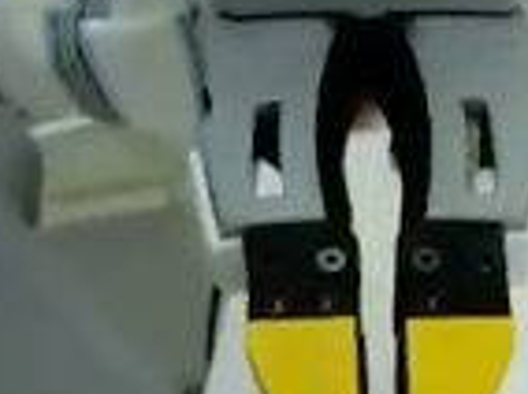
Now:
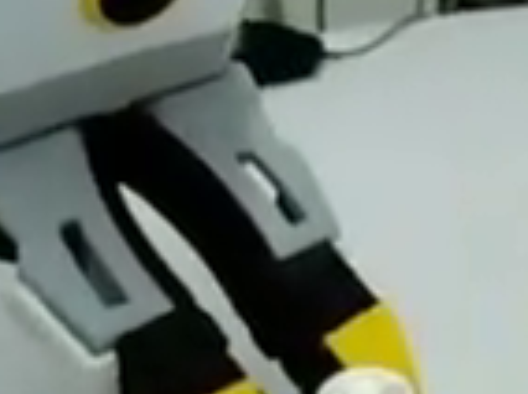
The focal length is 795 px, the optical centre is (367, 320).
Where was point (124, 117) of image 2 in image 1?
moved
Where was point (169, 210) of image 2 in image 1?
moved
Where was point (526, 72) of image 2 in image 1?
out of view
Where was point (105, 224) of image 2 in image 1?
moved
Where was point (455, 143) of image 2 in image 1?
out of view
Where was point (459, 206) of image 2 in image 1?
out of view
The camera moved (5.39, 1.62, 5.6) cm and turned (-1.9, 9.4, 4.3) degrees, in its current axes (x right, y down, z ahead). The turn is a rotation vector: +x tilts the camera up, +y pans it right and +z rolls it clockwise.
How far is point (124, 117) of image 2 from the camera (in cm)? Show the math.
Match in image 1: it moved, so can't triangulate
Depth ~ 19.6 cm
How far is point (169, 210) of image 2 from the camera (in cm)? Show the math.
Match in image 1: it moved, so can't triangulate
Depth ~ 21.0 cm
